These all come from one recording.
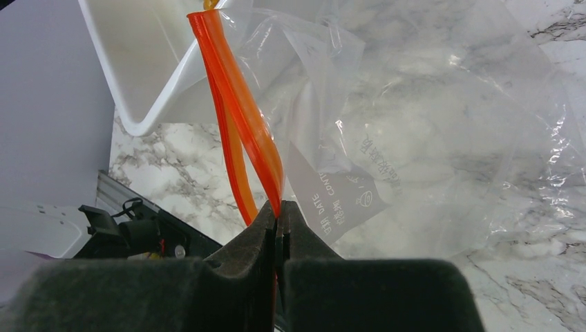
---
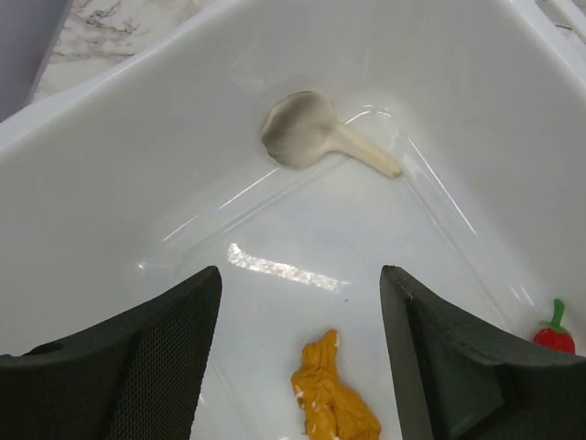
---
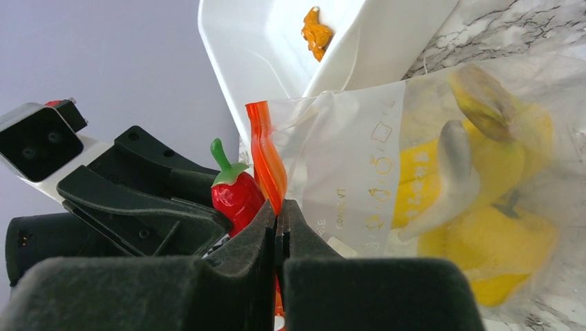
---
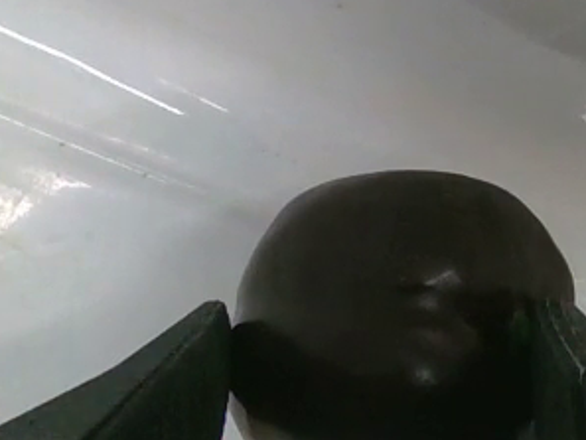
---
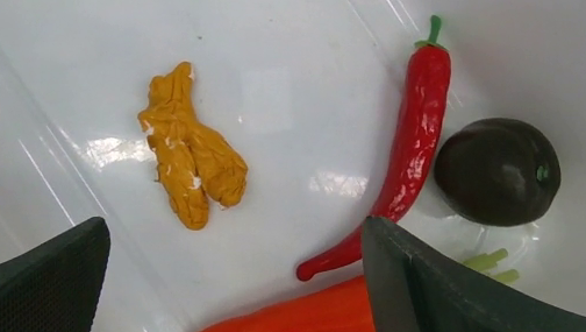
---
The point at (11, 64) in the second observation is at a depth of 0.382 m.
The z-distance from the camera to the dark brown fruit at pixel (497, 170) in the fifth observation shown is 0.275 m.
